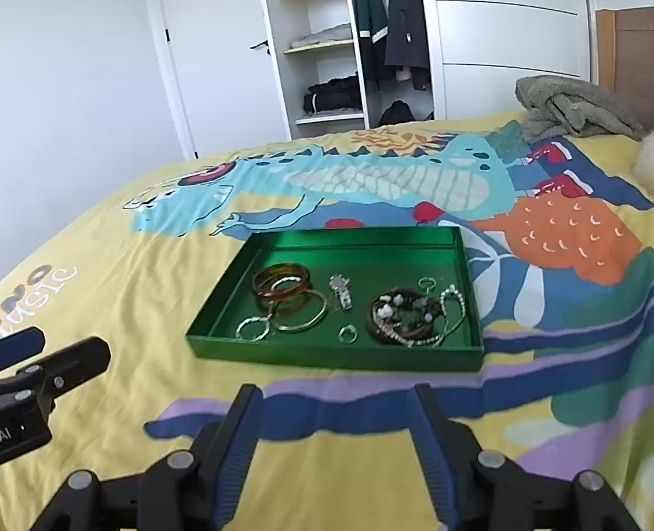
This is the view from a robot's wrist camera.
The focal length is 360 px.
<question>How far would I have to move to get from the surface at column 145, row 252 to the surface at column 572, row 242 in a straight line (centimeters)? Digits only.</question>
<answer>69.1</answer>
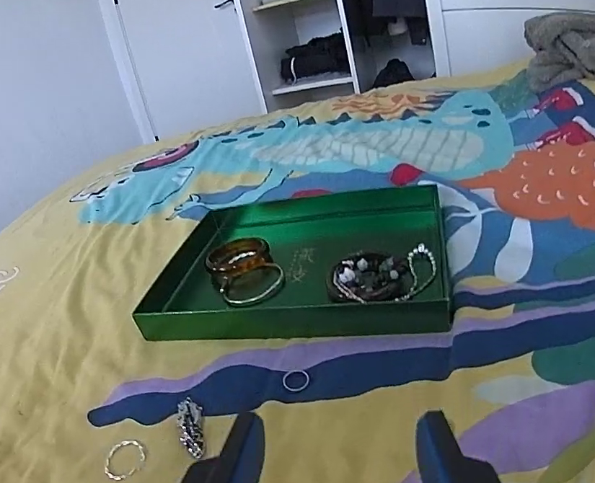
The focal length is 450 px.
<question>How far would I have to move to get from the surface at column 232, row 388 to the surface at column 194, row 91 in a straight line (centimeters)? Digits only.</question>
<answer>242.1</answer>
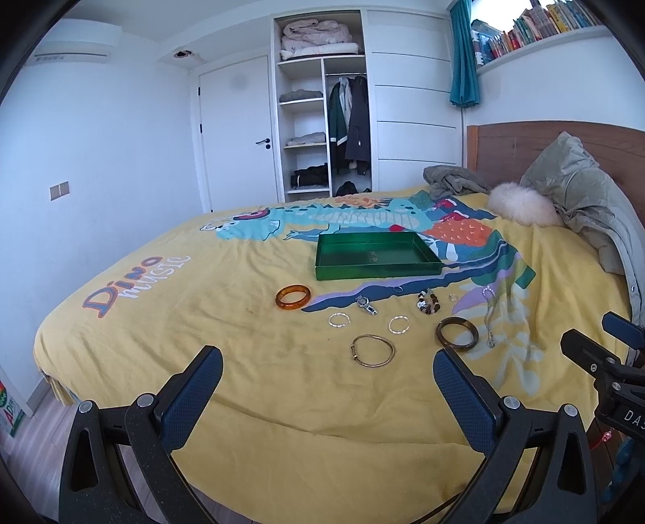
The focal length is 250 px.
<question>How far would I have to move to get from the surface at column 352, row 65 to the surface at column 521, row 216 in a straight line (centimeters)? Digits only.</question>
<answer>182.4</answer>
